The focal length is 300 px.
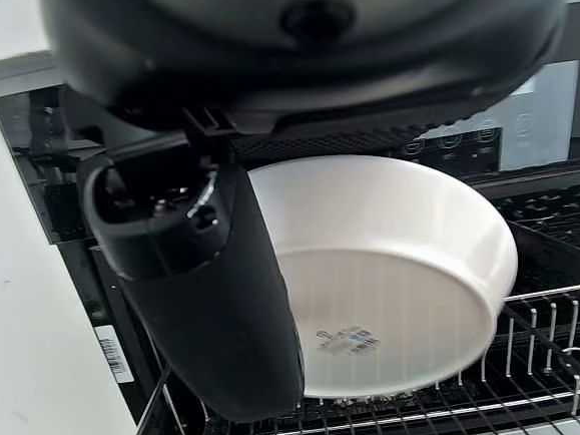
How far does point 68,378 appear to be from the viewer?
230 mm

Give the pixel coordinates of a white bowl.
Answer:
[394,270]

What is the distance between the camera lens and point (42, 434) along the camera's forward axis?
0.24 m

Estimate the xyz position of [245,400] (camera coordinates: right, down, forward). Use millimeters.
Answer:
(-11, 46, 73)

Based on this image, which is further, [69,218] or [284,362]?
[69,218]

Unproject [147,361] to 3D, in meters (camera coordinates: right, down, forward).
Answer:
(-0.111, 0.112, 0.229)

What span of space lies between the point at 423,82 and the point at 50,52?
6.82 inches

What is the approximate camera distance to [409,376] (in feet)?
0.60

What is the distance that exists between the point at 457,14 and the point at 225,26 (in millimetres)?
32

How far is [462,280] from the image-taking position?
119 mm

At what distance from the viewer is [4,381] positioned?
0.748 feet

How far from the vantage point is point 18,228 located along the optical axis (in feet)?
0.64

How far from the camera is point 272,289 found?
0.07 metres

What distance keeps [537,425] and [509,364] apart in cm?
5.9

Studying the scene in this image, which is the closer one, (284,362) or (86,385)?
(284,362)

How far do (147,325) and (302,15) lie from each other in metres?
0.06

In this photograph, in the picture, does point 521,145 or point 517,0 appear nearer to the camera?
point 517,0

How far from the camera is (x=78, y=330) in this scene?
0.22 meters
